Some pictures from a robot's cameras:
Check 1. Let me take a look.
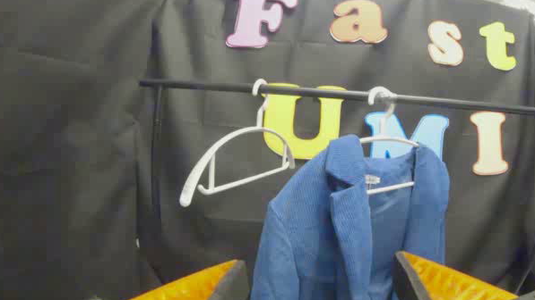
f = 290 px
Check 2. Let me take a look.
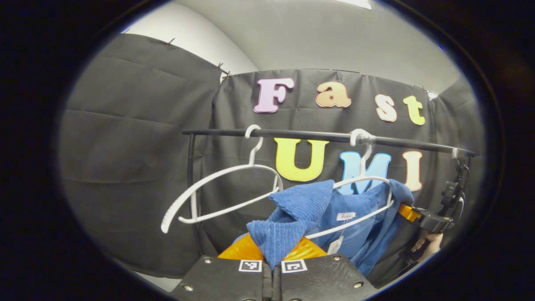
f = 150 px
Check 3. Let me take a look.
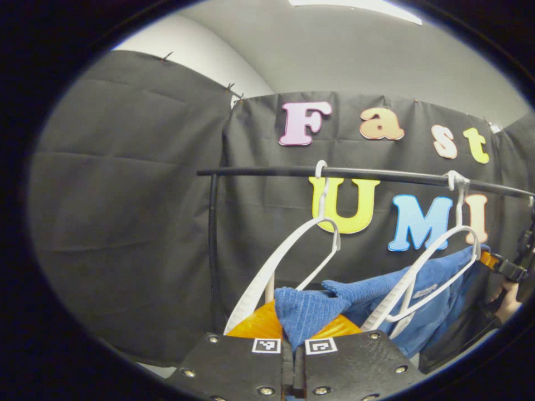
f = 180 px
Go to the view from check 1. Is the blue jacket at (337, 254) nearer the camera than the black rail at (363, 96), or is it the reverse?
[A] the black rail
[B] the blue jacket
[B] the blue jacket
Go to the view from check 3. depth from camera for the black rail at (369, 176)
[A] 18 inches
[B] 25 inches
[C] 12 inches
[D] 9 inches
[D] 9 inches
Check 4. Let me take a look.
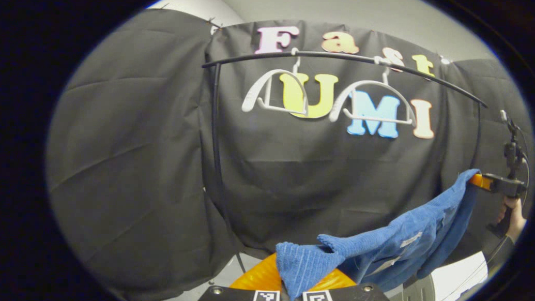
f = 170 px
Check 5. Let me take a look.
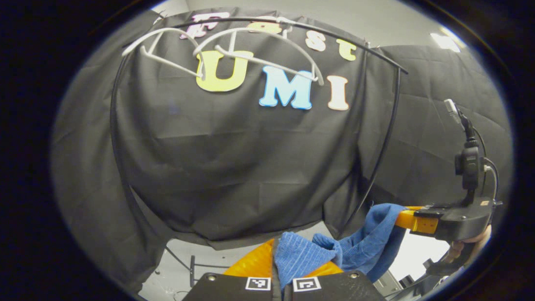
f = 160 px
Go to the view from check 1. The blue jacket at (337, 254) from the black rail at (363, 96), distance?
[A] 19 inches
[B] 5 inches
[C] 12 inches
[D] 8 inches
[C] 12 inches
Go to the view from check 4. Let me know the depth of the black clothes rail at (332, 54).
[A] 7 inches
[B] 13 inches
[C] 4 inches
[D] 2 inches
[B] 13 inches
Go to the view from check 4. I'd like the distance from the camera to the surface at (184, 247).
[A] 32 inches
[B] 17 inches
[A] 32 inches
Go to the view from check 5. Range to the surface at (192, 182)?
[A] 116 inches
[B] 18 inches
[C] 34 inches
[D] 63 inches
[C] 34 inches
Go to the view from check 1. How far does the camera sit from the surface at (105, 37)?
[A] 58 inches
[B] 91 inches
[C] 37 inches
[C] 37 inches
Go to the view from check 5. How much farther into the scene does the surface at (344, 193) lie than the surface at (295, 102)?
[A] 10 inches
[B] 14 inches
[A] 10 inches
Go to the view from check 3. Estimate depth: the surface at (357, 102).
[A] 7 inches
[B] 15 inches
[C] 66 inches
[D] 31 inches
[D] 31 inches
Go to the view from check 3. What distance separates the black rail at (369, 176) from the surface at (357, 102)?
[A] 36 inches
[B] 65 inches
[A] 36 inches
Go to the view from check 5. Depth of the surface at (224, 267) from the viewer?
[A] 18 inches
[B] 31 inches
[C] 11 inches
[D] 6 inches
[B] 31 inches
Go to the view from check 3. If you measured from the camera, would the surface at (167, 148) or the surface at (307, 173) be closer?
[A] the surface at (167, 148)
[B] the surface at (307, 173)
[B] the surface at (307, 173)
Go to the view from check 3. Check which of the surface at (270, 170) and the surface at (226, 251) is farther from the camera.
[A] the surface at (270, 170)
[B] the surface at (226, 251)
[B] the surface at (226, 251)
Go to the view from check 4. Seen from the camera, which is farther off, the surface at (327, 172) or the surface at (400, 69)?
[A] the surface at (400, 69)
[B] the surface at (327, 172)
[B] the surface at (327, 172)
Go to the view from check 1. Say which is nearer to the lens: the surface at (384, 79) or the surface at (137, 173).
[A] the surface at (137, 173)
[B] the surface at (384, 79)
[B] the surface at (384, 79)
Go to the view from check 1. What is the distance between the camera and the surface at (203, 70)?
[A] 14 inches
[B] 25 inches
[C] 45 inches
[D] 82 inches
[C] 45 inches
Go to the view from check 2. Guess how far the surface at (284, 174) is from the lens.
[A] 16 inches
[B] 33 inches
[B] 33 inches
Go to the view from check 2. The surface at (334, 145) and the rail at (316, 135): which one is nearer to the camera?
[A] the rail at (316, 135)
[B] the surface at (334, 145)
[A] the rail at (316, 135)
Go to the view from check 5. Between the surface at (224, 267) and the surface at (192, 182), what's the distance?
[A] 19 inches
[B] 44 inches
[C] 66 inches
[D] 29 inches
[D] 29 inches
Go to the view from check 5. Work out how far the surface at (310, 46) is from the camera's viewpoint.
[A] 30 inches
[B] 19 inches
[A] 30 inches
